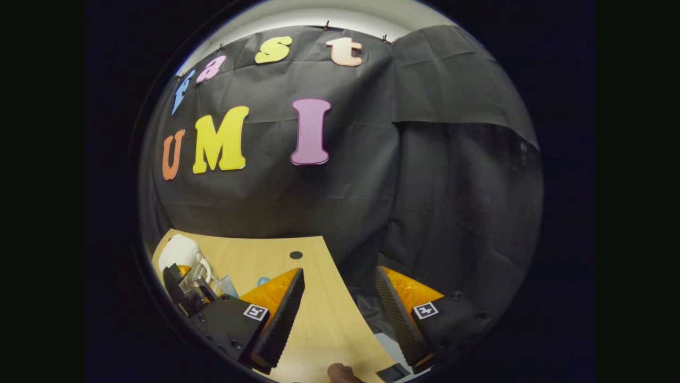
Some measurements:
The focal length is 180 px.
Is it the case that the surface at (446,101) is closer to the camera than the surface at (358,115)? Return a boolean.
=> true
